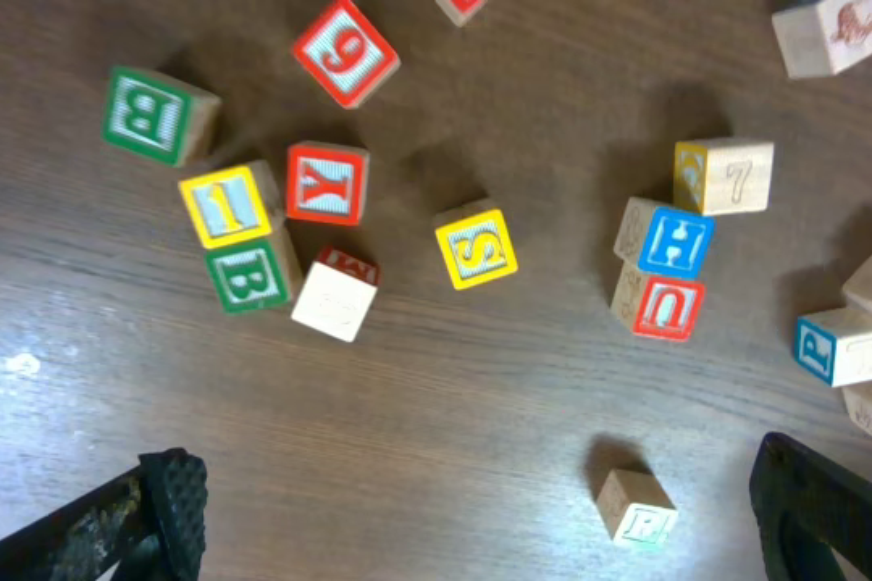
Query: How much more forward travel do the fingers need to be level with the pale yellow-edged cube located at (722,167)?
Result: approximately 160 mm
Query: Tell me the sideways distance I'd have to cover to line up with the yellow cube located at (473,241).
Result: 6 mm right
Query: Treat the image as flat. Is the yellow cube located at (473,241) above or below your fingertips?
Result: above
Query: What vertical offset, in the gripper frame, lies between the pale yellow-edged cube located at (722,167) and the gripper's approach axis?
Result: 20 mm up
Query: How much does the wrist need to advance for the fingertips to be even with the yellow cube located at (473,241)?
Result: approximately 148 mm
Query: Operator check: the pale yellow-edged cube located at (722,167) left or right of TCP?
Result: right
